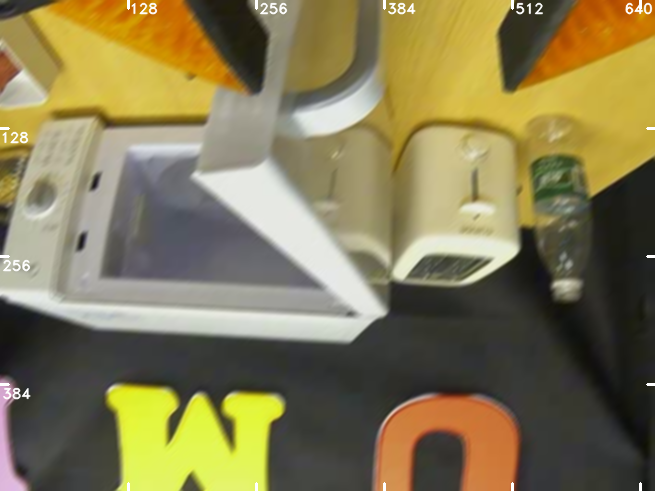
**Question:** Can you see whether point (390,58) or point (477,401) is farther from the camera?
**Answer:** point (477,401)

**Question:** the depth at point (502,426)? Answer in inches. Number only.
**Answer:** 30.2

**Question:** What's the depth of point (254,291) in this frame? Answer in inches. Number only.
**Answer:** 17.2

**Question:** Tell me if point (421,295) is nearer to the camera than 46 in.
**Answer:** yes

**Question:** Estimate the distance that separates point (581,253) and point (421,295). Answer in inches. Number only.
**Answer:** 17.5

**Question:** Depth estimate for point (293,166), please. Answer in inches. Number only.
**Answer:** 6.7

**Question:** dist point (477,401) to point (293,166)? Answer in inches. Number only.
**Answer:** 29.5

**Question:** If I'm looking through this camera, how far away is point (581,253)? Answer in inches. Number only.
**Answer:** 16.1

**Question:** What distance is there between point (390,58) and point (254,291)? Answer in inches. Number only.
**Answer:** 10.4

